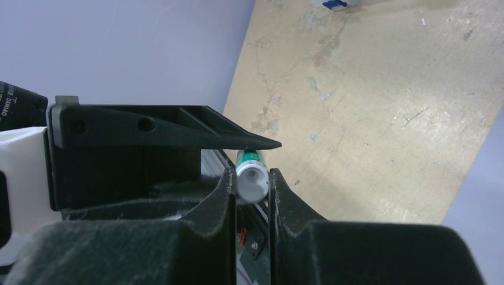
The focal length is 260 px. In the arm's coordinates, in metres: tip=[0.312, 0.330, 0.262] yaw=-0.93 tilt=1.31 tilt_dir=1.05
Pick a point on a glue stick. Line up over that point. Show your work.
Glue stick: at (252, 177)
Spot straight below the gripper: (437, 204)
Error right in the image ~ 0.011 m, after correcting for the viewing angle (in raw pixels, the point is left of the landing spot)
Error up in the image ~ 0.006 m
Image right, in the arm's axes = (cos(yaw), sin(yaw)) = (cos(-0.93), sin(-0.93)) = (0.598, -0.802)
Image up, in the arm's axes = (-sin(yaw), cos(yaw)) = (0.802, 0.598)
Move = error right * image right + error up * image up = 0.011 * (0.598, -0.802) + 0.006 * (0.802, 0.598) = (0.011, -0.005) m
New position = tip + move = (0.312, 0.330) + (0.011, -0.005) = (0.323, 0.325) m
Length of the move = sqrt(0.011**2 + (-0.005)**2) = 0.012 m
Lined up to begin with (within 0.02 m)? 0.012 < 0.02, so yes
